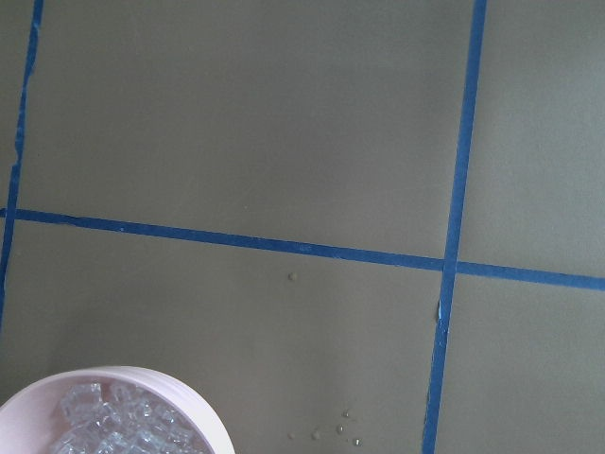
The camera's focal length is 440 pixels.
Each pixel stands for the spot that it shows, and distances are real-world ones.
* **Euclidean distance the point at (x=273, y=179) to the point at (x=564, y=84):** 25.1 centimeters
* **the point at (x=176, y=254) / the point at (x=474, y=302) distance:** 25.9 centimeters
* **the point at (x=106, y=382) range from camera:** 35.5 centimeters
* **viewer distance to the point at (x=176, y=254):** 39.2 centimeters
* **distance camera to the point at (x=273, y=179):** 38.2 centimeters
